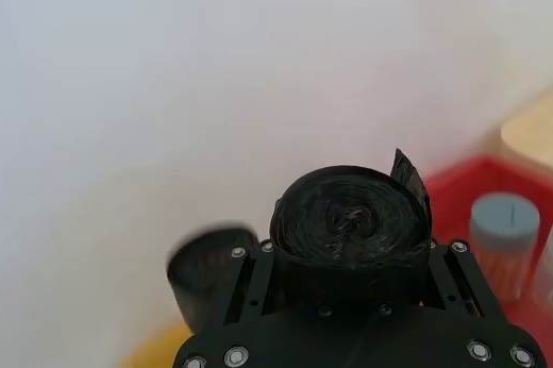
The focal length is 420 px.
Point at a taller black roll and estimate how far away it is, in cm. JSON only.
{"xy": [349, 226], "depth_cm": 13.4}
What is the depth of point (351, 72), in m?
0.311
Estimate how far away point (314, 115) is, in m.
0.302
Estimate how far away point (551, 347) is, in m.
0.307
